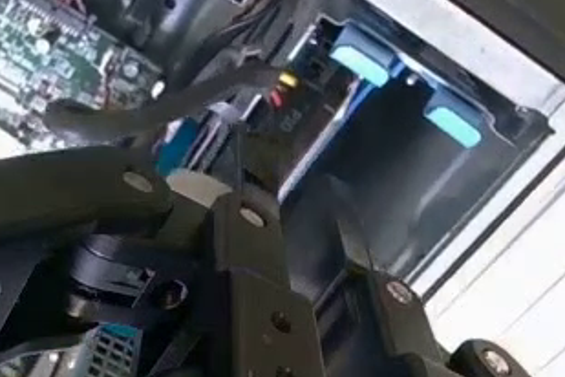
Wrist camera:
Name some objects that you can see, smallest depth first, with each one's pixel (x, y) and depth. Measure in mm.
black cable: [61, 116], 166 mm
blue plastic latch: [368, 59], 187 mm
blue plastic latch: [452, 116], 194 mm

